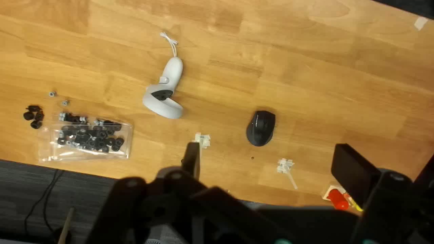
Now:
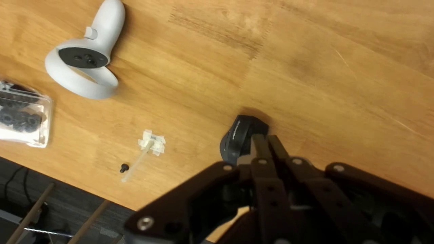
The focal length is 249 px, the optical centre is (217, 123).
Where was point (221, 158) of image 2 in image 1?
[247, 141]
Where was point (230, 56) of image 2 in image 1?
[246, 78]
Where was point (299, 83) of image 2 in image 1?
[288, 86]
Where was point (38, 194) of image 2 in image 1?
[58, 220]
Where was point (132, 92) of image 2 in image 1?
[186, 110]
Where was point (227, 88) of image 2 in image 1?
[246, 96]
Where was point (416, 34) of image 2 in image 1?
[345, 49]
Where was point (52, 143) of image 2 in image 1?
[131, 156]
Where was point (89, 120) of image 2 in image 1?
[157, 134]
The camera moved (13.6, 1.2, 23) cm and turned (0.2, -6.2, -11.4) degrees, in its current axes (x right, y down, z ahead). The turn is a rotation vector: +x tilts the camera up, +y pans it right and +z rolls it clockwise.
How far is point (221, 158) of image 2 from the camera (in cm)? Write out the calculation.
In image 1: (247, 141)
Lens distortion: small
Corrected for the turn = (247, 141) rotated by (-0.2, 6.2, 11.4) degrees = (270, 151)
Disparity in x = 270 - 221 = 49 px
Pixels from centre = 270 - 217 = 53 px
Depth = (focal length * move right - pixels from centre * move ahead) / disparity = (249 * 13.6 - 53 * 23) / 49 = (3386.4 - 1219) / 49 = 2167.4 / 49 = 44.2 cm
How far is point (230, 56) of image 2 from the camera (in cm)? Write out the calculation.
In image 1: (246, 78)
Lens distortion: small
Corrected for the turn = (246, 78) rotated by (-0.2, 6.2, 11.4) degrees = (282, 87)
Disparity in x = 282 - 230 = 52 px
Pixels from centre = 282 - 217 = 65 px
Depth = (focal length * move right - pixels from centre * move ahead) / disparity = (249 * 13.6 - 65 * 23) / 52 = (3386.4 - 1495) / 52 = 1891.4 / 52 = 36.4 cm
